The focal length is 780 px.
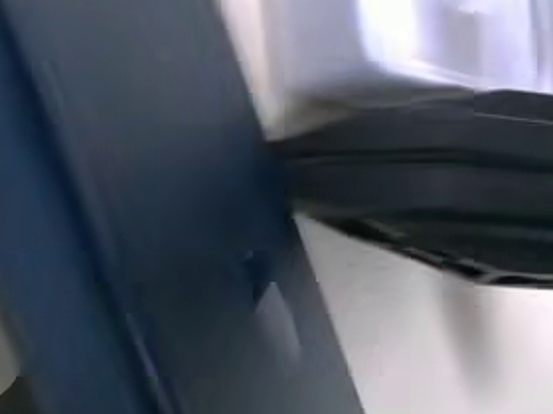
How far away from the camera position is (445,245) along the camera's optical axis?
11.6 centimetres

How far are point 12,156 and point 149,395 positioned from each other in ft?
0.061

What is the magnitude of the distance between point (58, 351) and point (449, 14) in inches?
4.94

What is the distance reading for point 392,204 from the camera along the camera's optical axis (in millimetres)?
117

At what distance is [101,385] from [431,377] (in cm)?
11.3

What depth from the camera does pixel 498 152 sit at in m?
0.120

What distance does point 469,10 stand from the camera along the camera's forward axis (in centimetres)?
16.9

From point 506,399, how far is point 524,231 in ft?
0.255

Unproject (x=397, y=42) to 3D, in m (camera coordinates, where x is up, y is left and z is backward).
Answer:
(0.028, -0.021, -0.134)

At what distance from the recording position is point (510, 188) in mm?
118

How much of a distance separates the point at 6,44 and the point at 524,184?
0.086 meters

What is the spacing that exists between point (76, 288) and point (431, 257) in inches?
2.93

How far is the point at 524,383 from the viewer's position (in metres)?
0.186

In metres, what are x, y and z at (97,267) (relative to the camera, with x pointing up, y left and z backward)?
(-0.004, 0.012, -0.057)

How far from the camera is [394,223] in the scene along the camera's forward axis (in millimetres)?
117

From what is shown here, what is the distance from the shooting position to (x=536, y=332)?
0.193m

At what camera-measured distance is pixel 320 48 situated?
130mm

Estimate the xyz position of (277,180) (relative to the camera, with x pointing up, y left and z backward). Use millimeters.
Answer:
(4, 0, -120)
